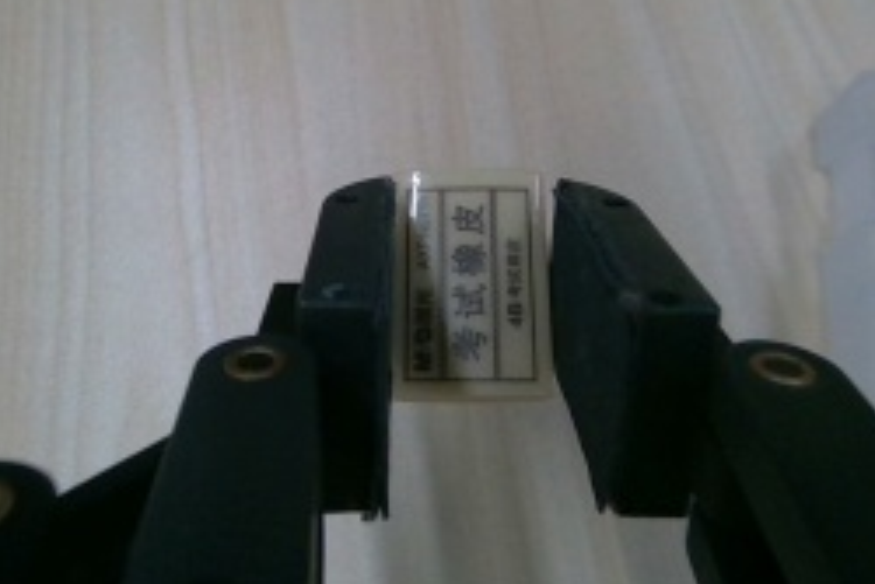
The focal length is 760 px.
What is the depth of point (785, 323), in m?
0.146
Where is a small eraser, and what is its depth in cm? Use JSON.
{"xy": [474, 340], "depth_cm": 8.8}
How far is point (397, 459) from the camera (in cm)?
13.9
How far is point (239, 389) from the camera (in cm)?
6.3
